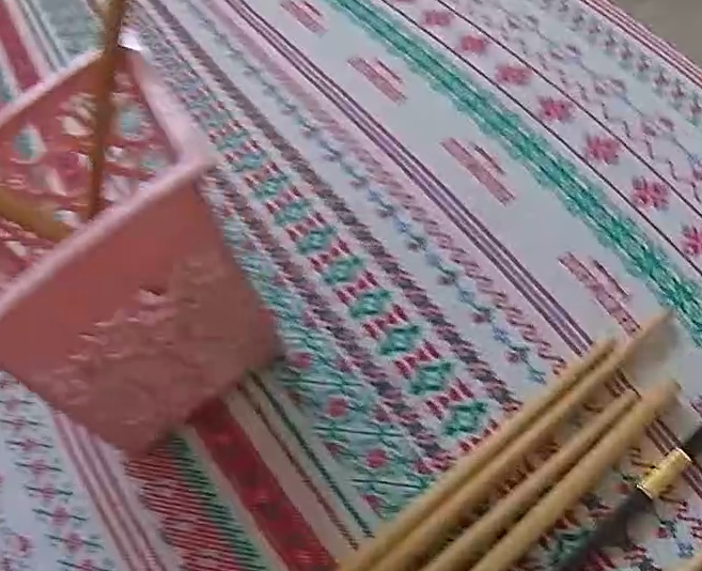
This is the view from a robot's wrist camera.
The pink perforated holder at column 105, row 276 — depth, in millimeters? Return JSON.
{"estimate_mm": 150}
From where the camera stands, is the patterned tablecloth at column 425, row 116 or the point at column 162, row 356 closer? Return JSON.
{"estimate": "point at column 162, row 356"}
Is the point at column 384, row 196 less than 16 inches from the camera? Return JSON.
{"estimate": true}
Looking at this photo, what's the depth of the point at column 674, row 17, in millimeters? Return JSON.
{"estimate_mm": 698}
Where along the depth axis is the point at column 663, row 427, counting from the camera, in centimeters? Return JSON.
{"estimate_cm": 19.9}
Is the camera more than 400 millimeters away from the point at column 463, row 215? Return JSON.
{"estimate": false}
